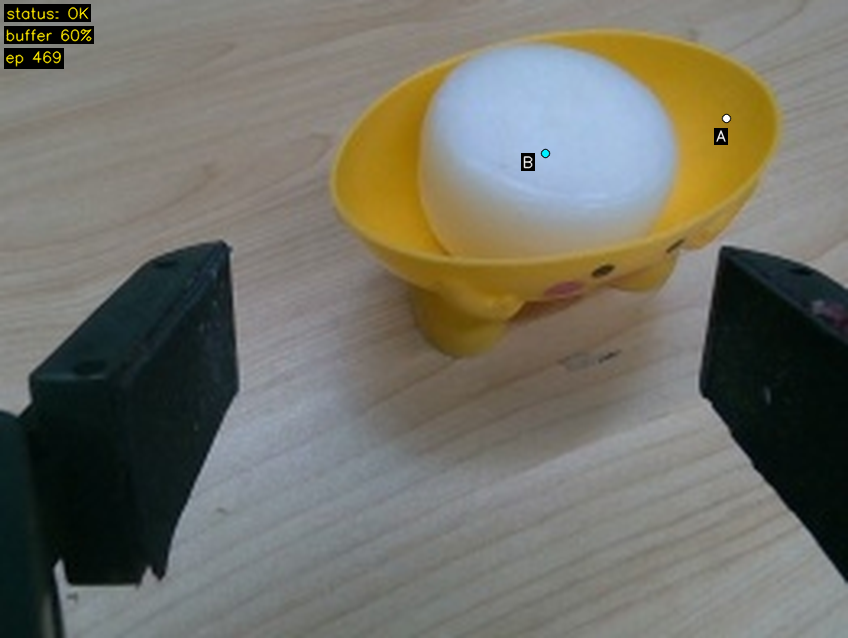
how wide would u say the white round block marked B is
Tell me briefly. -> The breadth of the white round block marked B is about 6cm.
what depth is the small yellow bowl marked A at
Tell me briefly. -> The small yellow bowl marked A has a depth from the camera of 20cm.
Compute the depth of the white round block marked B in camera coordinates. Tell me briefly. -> Measured from the camera, the white round block marked B is 17cm away.
